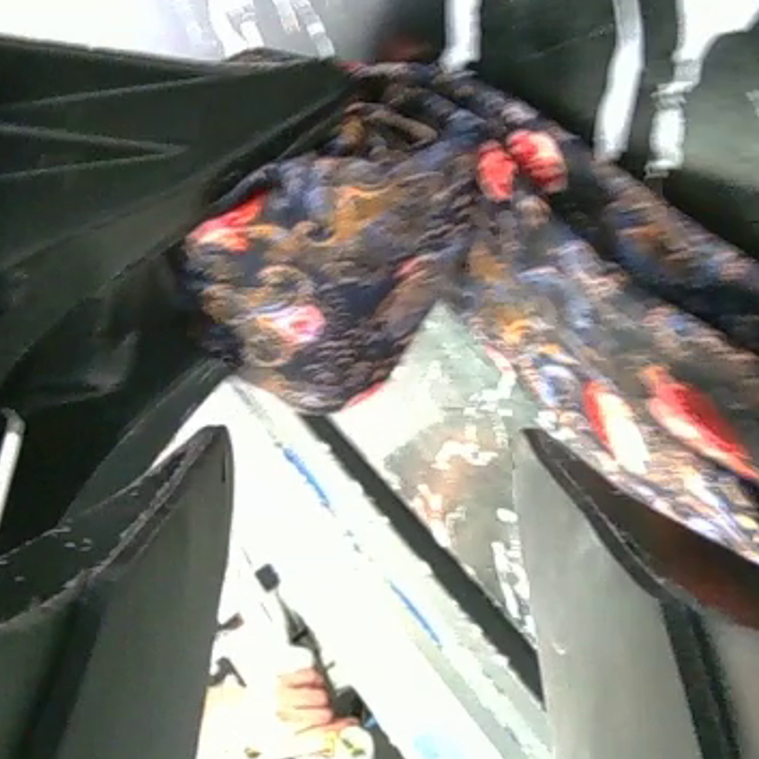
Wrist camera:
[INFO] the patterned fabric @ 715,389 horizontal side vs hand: Right
